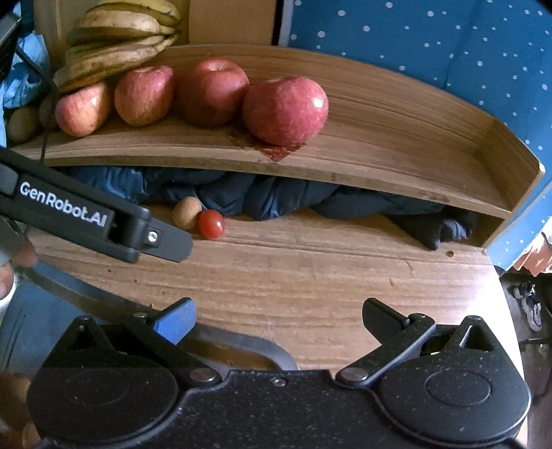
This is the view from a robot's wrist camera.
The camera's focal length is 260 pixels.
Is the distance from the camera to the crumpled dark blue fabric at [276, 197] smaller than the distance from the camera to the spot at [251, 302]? No
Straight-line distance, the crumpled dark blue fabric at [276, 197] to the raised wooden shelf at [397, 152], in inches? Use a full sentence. The distance from the crumpled dark blue fabric at [276, 197] to the raised wooden shelf at [397, 152] is 5.2 inches.
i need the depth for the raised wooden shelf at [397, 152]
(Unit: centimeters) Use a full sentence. The depth of the raised wooden shelf at [397, 152] is 23.0 centimeters.
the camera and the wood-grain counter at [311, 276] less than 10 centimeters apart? No
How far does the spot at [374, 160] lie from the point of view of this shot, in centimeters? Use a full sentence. Measured from the camera, the spot at [374, 160] is 21.4 centimeters away.
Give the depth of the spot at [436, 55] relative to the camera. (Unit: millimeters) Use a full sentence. Looking through the camera, the spot at [436, 55] is about 192 millimeters away.
